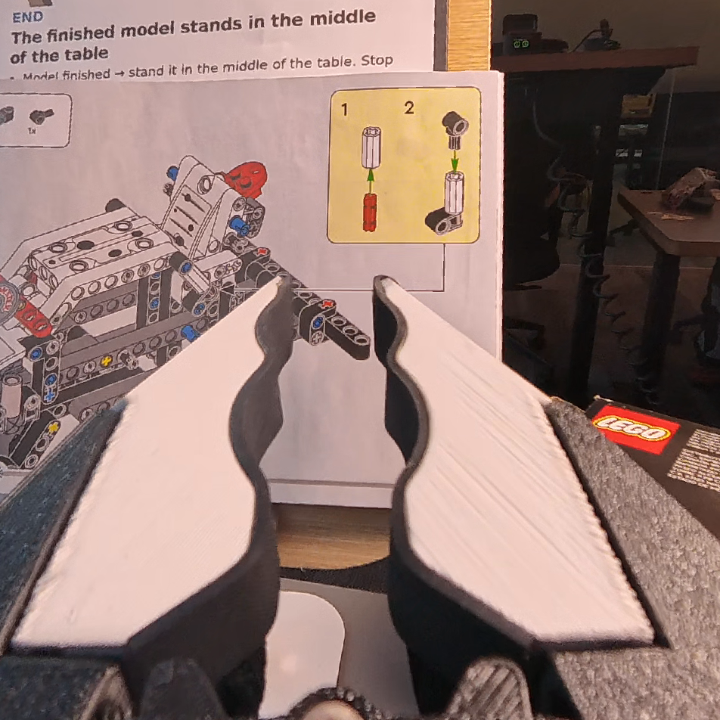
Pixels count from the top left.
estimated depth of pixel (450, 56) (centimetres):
18.1
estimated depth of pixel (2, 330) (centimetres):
18.0
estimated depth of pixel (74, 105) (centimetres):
18.2
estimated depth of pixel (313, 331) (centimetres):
17.6
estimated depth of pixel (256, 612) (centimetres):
7.3
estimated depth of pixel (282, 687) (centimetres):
30.5
